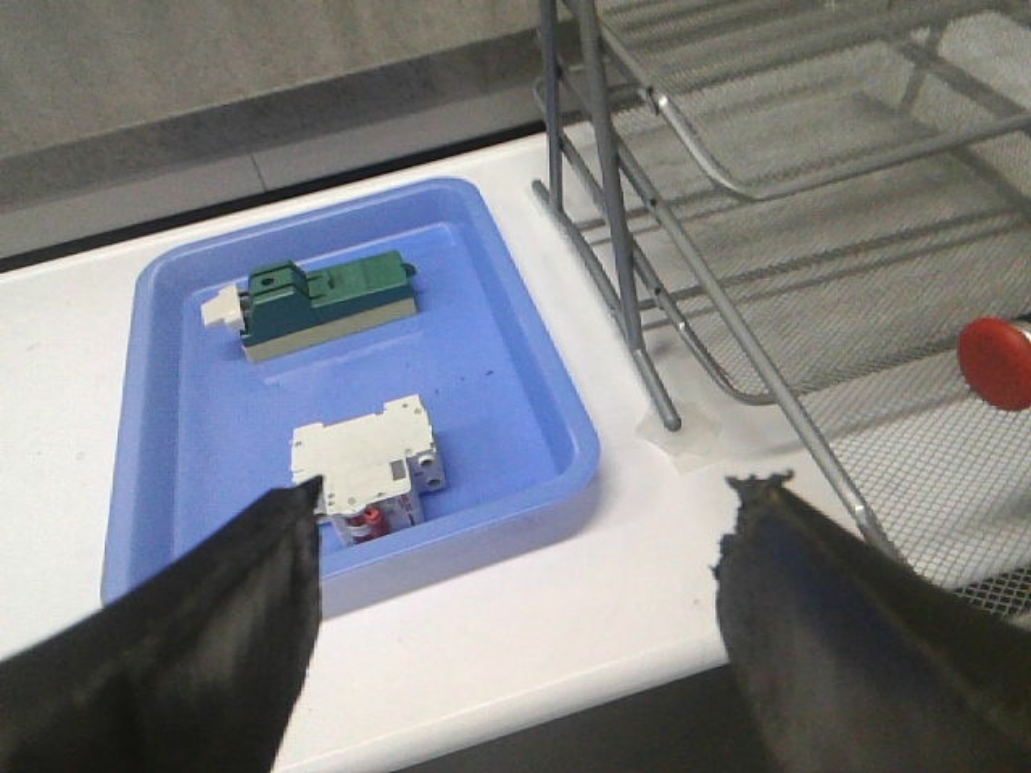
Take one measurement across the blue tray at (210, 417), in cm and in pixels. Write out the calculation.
Physical size ≈ 26.1 cm
Edge pixels: (118, 449), (546, 335)
Size in pixels = √((546 - 118)² + (449 - 335)²) = 443 px
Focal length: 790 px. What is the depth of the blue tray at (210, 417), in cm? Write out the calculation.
Depth = focal length × physical size / size in pixels = 790 × 26.1 / 443 = 46.5 cm
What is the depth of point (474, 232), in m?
0.583
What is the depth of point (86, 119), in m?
0.640
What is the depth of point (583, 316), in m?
0.536
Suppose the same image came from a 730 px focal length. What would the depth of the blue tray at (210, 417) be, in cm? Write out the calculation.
Depth = focal length × physical size / size in pixels = 730 × 26.1 / 443 = 43.0 cm
